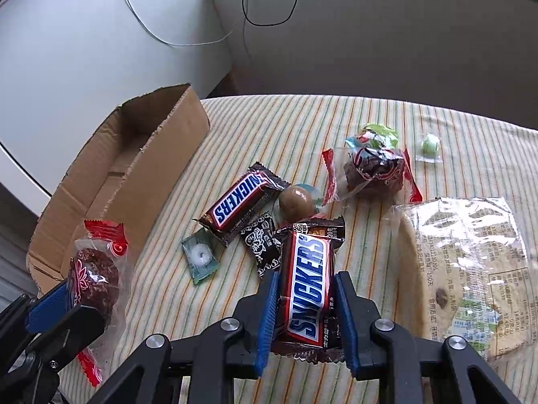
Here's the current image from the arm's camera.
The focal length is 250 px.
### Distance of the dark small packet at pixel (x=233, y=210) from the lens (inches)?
~7.2 inches.

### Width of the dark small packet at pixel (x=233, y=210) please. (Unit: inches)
~1.1 inches.

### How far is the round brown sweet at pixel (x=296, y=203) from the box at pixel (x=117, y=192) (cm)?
~14.2 centimetres.

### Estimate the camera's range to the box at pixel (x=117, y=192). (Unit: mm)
~152 millimetres.

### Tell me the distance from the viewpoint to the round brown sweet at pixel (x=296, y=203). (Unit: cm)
~18.2 centimetres.

